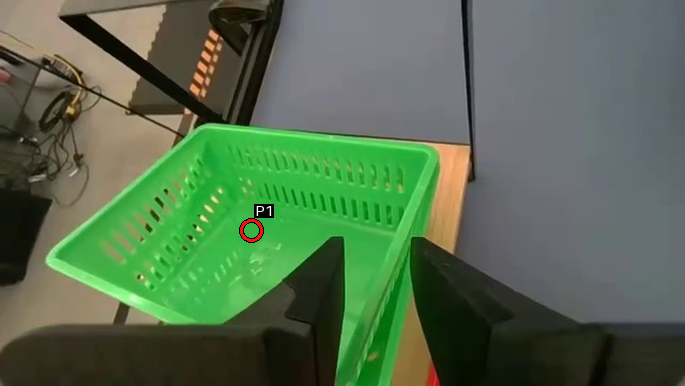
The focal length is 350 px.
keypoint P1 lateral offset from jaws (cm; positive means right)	-7
